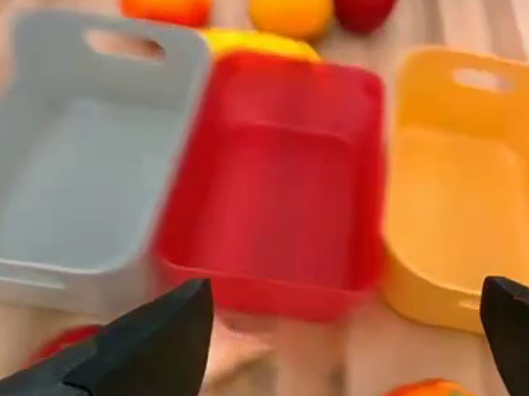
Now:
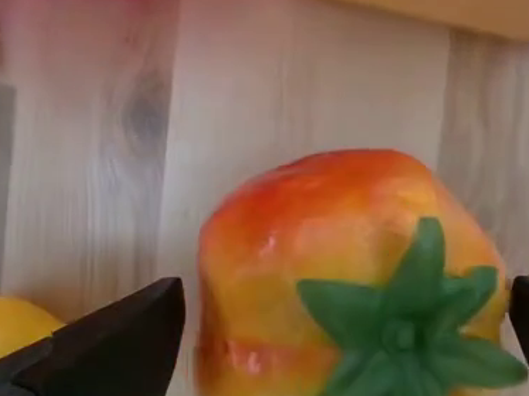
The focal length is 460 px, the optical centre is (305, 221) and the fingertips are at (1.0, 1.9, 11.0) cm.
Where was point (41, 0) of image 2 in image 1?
[290, 327]
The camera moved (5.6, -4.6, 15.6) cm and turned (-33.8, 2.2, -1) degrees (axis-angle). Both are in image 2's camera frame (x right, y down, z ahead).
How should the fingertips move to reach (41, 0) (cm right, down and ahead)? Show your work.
In image 1: (290, 327)
Lens distortion: small
Corrected for the turn = (290, 327) rotated by (33.8, -2.2, 1) degrees = (271, 45)
Parallax in x = 271 − 41 = 230 px
Pixels from centre = 271 − 305 = -34 px
Depth = (focal length × move right − pixels from centre × move ahead) / parallax = (460 × 5.6 − (-34) × 15.6) / 230 = (2576 − (-530.4)) / 230 = 3106.4 / 230 = 13.5 cm
Right of the camera ≈ -7.9 cm
Down from the camera ≈ -6.6 cm
From the fingertips = (right, down, depth) − fingertips = (-7.9, -6.6, 13.5) − (1.0, 1.9, 11.0) = (-8.9, -8.5, 2.5) cm
Between the fingers? no
